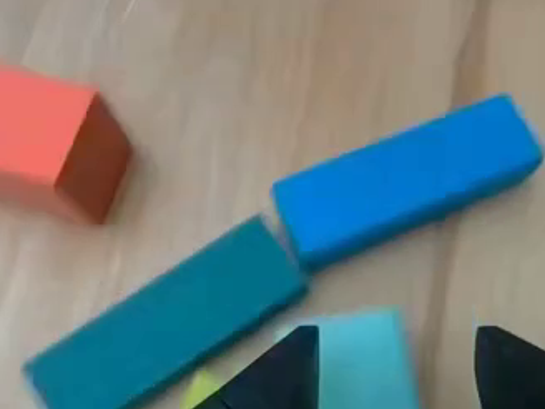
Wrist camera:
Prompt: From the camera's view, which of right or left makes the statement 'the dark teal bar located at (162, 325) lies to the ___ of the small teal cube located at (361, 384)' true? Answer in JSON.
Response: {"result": "left"}

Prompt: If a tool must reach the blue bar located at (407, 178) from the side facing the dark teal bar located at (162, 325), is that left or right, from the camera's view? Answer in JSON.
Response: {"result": "left"}

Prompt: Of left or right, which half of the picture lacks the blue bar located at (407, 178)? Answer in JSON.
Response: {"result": "left"}

